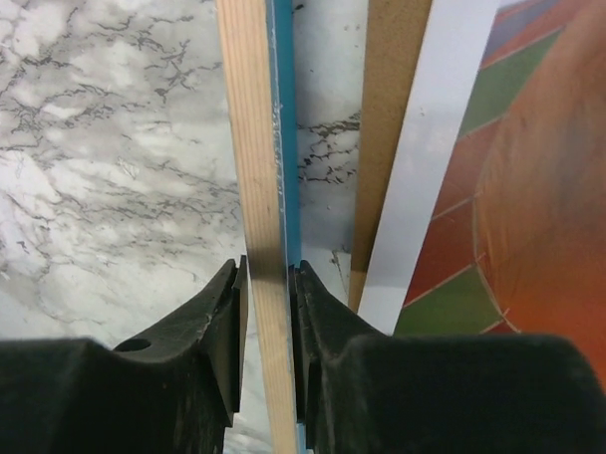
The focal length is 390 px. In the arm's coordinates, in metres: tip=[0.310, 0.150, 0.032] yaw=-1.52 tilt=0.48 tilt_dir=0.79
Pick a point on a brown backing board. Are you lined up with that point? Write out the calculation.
Brown backing board: pixel (401, 0)
Going straight down, the gripper lands at: (274, 269)
Gap right in the picture: about 0.035 m
Gap up in the picture: about 0.089 m
Picture right, in the arm's axes = (cos(yaw), sin(yaw)) = (cos(-1.52), sin(-1.52)) = (0.051, -0.999)
Picture up, in the arm's axes = (-sin(yaw), cos(yaw)) = (0.999, 0.051)
Move = gap right * picture right + gap up * picture up = 0.035 * (0.051, -0.999) + 0.089 * (0.999, 0.051) = (0.091, -0.030) m
New position = tip + move = (0.310, 0.150) + (0.091, -0.030) = (0.401, 0.120) m
Length of the move = sqrt(0.091^2 + (-0.030)^2) = 0.096 m
Lined up (within 0.02 m)? 0.096 >= 0.02, so no
